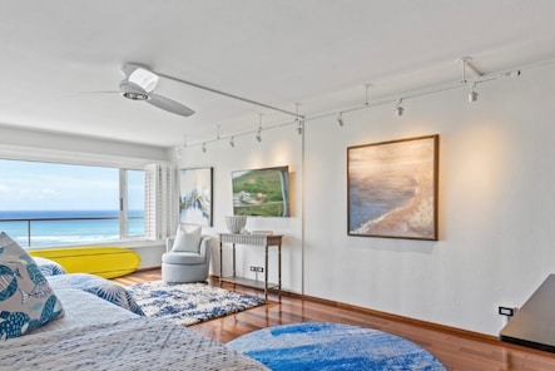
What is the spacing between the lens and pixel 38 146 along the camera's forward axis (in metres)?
5.77

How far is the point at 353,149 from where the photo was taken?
422 cm

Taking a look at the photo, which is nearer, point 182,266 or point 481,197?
point 481,197

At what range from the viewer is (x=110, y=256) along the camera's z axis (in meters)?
6.34

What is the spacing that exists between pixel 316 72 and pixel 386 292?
2469 millimetres

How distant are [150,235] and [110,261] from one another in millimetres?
939

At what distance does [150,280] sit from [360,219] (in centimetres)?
386

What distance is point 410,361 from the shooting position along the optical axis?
2.67 metres

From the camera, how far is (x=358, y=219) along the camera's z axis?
13.5 feet

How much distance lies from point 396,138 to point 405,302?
1786mm

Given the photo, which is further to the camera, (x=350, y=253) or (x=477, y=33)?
(x=350, y=253)

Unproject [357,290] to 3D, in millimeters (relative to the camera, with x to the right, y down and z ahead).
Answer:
(970, 1252, 4146)

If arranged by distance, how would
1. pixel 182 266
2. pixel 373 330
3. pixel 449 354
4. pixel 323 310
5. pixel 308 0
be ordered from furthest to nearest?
pixel 182 266, pixel 323 310, pixel 373 330, pixel 449 354, pixel 308 0

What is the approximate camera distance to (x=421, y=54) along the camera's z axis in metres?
2.75

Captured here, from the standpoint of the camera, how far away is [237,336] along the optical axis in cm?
338

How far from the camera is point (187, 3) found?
2.13 metres

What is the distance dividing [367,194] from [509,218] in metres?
1.45

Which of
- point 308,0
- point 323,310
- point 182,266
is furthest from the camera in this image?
point 182,266

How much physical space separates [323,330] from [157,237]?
459 centimetres

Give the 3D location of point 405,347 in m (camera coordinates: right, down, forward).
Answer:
(1.10, 1.39, 2.93)

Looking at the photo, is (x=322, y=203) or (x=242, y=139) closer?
(x=322, y=203)

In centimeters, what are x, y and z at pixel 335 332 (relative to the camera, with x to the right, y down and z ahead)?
(56, 141, 333)

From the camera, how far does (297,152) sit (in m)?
4.94
